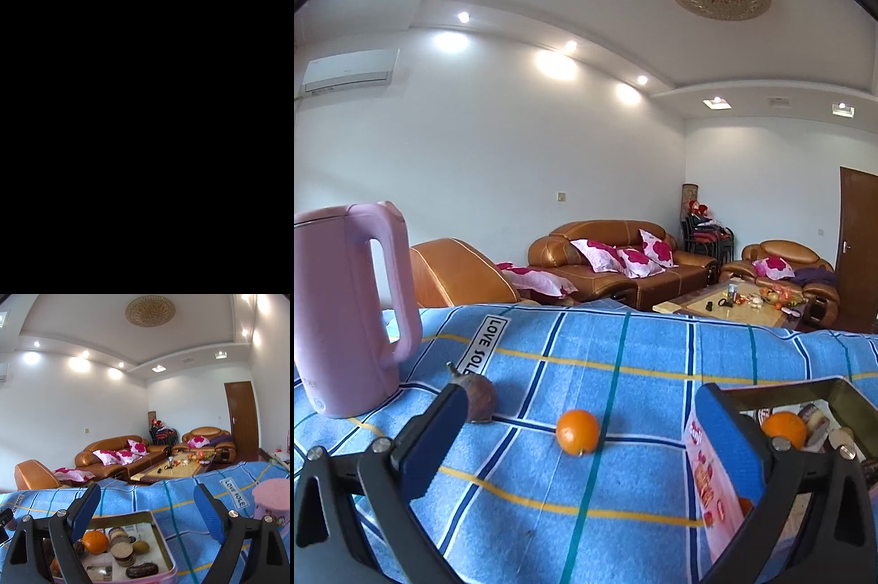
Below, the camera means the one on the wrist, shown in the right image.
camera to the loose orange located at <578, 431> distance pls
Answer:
Roughly 7.5 inches
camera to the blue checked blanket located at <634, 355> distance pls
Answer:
Roughly 11.2 inches
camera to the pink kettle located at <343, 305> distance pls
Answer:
Roughly 7.3 inches
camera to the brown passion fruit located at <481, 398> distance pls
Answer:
Roughly 8.4 inches
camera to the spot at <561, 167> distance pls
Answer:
Roughly 100.3 inches
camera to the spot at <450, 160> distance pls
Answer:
Roughly 71.5 inches
